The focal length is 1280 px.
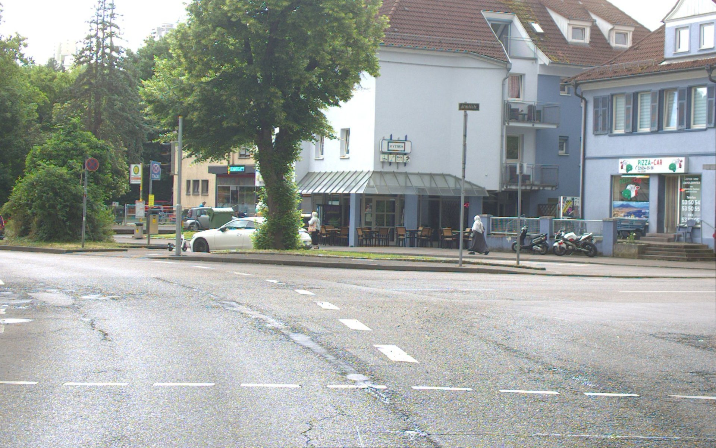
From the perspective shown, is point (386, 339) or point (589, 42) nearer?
point (386, 339)

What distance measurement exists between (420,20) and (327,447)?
170 ft

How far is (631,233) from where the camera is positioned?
172ft

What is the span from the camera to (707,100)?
161ft

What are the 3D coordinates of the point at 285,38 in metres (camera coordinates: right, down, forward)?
(-1.96, -5.03, 35.80)

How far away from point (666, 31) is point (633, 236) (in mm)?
9035

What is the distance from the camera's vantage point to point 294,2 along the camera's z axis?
33.2 meters

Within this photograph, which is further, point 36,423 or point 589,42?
point 589,42

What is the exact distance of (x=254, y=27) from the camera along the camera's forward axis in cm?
3653

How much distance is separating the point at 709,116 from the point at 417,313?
3359cm

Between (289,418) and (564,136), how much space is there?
2092 inches

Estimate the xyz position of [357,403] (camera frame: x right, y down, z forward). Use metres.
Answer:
(0.01, 1.39, 9.71)

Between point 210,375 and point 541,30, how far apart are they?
171 ft

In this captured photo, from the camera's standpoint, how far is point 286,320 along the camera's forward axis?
1652 centimetres

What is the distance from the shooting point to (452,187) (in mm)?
57824

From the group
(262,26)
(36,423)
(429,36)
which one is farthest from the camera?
(429,36)

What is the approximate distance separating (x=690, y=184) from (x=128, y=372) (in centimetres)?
4135

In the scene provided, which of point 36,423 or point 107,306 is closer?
point 36,423

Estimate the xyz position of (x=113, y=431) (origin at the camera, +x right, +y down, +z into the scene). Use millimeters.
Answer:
(-1577, 1367, 8313)

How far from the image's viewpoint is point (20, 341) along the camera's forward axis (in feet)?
44.3

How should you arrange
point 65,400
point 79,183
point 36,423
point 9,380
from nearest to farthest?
point 36,423 < point 65,400 < point 9,380 < point 79,183

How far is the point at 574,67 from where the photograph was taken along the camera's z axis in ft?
199

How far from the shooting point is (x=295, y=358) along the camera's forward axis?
493 inches
